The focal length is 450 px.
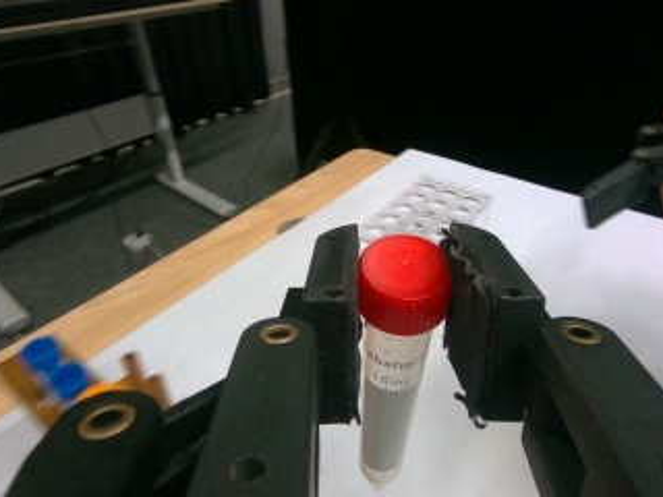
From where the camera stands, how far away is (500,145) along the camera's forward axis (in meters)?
1.166

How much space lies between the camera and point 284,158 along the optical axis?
6.964ft

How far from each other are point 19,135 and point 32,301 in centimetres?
52.3

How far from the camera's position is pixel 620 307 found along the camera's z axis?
1.326ft

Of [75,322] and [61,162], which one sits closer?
[75,322]

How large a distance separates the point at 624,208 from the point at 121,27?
7.024ft

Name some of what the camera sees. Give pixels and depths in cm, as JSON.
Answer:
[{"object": "red screw cap", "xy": [405, 284], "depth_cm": 9.0}]

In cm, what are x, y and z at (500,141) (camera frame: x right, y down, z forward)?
(44.6, -28.2, 116.0)

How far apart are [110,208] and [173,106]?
71.5 cm

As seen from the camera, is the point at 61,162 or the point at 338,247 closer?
the point at 338,247

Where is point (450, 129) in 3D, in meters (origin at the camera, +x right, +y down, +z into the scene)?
(0.345, -0.344, 1.281)

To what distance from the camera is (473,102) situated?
117.7 centimetres

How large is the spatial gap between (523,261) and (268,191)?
149.9 centimetres

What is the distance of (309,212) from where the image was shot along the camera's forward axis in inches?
23.67

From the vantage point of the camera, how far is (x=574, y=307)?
40.9 centimetres

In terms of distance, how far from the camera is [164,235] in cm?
164.7

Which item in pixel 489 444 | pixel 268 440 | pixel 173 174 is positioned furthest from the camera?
pixel 173 174

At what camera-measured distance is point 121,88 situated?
6.547 feet
